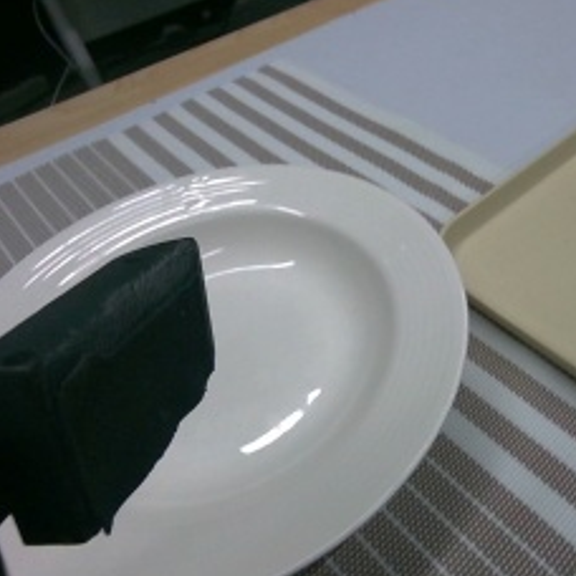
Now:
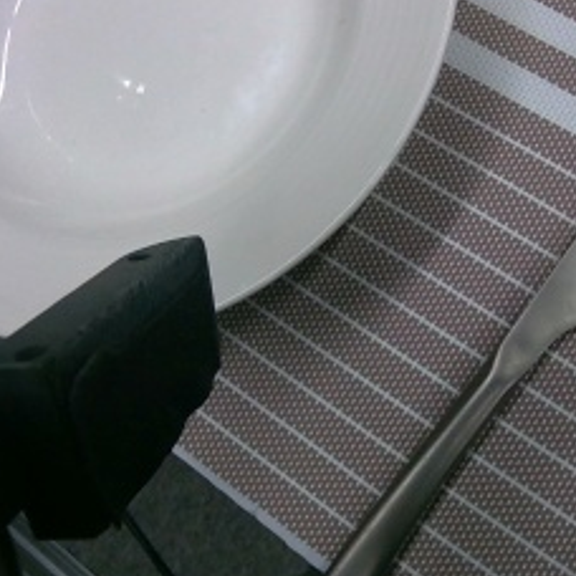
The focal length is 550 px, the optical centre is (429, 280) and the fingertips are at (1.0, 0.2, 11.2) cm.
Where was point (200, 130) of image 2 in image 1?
[231, 441]
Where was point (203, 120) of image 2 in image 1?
[236, 433]
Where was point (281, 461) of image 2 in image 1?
out of view
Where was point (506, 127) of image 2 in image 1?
[484, 499]
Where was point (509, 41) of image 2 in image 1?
[497, 426]
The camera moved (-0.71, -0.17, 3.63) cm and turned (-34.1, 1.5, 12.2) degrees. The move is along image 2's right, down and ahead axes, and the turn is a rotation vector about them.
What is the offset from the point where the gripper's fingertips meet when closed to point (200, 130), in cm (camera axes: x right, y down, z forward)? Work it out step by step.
Match in image 1: (231, 441)
Lens distortion: small
Without the rotation = (231, 441) rotated by (34.1, -1.5, -12.2) degrees = (220, 147)
Shift in x = 220 − 200 = 20 px
Pixels from centre = 220 − 429 = -209 px
Depth = (focal length × move right − pixels from centre × move ahead) / shift = (550 × (-0.71) − (-209) × 3.63) / 20 = (-390.5 − (-758.67)) / 20 = 368.17 / 20 = 18.4 cm
Right of the camera = (x − centre x) × depth / focal length = (200 − 429) × 18.4 / 550 = -7.7 cm
Down from the camera = (y − centre y) × depth / focal length = (130 − 280) × 18.4 / 550 = -5.0 cm
Offset = (right, down, depth) − fingertips = (-7.7, -5.0, 18.4) − (1.0, 0.2, 11.2) = (-8.7, -5.2, 7.2) cm
Would the fingertips close on that exact spot? no
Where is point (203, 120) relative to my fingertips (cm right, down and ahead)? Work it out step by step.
Match in image 1: (236, 433)
Lens distortion: small
Without the rotation = (236, 433) rotated by (34.1, -1.5, -12.2) degrees = (222, 138)
Shift in x = 222 − 203 = 19 px
Pixels from centre = 222 − 429 = -207 px
Depth = (focal length × move right − pixels from centre × move ahead) / shift = (550 × (-0.71) − (-207) × 3.63) / 19 = (-390.5 − (-751.41)) / 19 = 360.91 / 19 = 19.0 cm
Right of the camera = (x − centre x) × depth / focal length = (203 − 429) × 19.0 / 550 = -7.8 cm
Down from the camera = (y − centre y) × depth / focal length = (120 − 280) × 19.0 / 550 = -5.5 cm
Offset = (right, down, depth) − fingertips = (-7.8, -5.5, 19.0) − (1.0, 0.2, 11.2) = (-8.8, -5.7, 7.8) cm
Would the fingertips close on that exact spot? no
